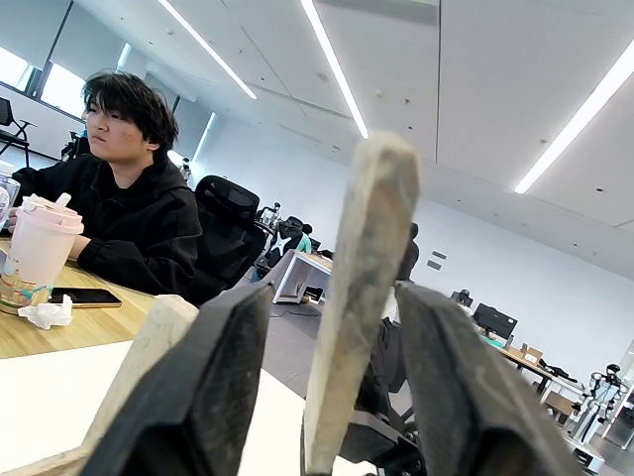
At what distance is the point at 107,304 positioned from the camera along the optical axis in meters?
0.63

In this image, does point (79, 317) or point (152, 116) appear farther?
point (152, 116)

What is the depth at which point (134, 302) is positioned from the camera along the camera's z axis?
69.8 centimetres

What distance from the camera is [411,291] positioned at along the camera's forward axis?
0.08 metres

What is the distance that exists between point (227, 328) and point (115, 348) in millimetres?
557

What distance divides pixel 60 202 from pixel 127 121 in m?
0.42

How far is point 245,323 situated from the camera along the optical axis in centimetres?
7.4

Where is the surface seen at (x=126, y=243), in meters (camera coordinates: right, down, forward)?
(-0.524, -0.044, 0.789)

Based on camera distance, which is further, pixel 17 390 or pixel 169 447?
pixel 17 390

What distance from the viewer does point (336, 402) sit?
92mm

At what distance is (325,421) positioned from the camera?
9.6 cm

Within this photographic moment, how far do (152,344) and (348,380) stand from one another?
6.67 inches

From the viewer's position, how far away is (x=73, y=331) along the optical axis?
50.7 cm

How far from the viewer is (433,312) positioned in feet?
0.23

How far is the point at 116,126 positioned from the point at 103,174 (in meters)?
0.17

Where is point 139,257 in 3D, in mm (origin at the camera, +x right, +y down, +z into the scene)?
(-483, -7, 778)
